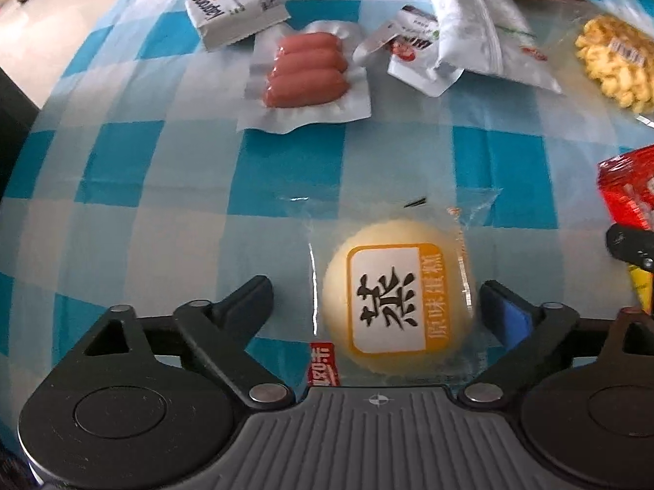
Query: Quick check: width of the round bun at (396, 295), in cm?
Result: 4.8cm.
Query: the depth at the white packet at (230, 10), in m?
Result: 0.196m.
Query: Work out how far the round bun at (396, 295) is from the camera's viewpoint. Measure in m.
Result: 0.109m.
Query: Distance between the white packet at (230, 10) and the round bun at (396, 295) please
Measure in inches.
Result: 7.9in.
